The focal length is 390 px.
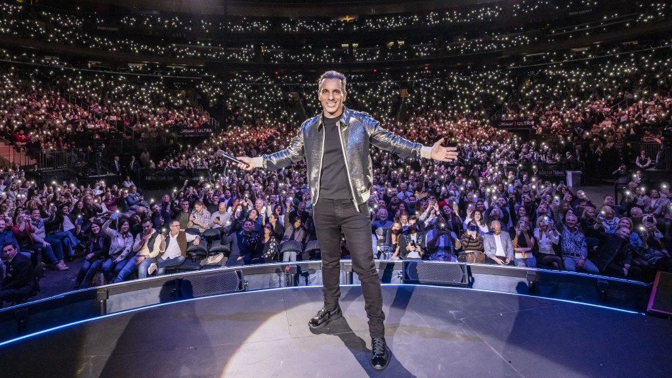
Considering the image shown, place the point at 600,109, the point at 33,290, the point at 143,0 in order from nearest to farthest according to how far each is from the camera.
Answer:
the point at 33,290
the point at 600,109
the point at 143,0

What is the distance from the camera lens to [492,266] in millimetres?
3275

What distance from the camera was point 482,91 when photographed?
2345 cm

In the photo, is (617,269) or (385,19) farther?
(385,19)

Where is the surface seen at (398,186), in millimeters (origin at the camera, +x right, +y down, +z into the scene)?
(1546, -73, 9695)

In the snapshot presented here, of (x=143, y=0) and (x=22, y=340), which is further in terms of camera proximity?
(x=143, y=0)

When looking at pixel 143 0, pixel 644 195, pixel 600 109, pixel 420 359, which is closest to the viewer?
pixel 420 359

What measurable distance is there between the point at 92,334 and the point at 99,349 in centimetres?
23

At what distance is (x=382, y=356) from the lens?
2.04 metres

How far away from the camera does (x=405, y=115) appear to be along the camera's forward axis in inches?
947

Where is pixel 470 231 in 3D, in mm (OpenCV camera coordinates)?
(1873, 600, 5484)

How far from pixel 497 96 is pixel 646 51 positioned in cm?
707

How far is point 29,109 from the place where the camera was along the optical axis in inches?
592

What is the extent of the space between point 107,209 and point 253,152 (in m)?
7.34

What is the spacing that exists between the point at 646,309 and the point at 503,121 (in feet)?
58.9

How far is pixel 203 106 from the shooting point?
24188 mm

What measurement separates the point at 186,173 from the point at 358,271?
13846 millimetres

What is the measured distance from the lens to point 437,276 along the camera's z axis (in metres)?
3.37

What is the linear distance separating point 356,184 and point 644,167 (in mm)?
13155

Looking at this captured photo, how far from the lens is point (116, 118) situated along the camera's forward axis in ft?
56.7

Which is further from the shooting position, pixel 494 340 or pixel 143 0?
pixel 143 0

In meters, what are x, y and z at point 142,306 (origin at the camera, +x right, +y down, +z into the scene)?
(-1.42, 0.86, 2.89)

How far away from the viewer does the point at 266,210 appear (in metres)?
7.27
